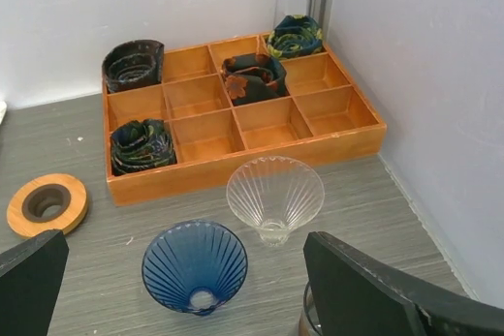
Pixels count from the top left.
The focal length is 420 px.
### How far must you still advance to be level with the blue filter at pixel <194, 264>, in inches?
5.2

